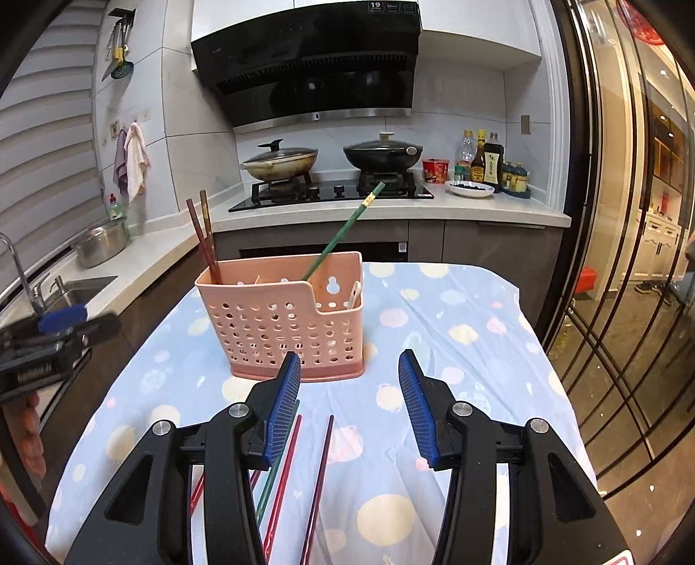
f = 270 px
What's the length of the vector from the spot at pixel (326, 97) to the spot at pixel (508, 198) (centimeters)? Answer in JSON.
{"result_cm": 91.7}
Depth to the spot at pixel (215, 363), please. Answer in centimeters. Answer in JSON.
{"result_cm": 35.4}
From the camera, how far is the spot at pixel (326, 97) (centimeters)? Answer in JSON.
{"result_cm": 99.7}
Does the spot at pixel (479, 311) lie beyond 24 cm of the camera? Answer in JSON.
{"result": true}
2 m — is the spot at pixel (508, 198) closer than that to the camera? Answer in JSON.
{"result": true}
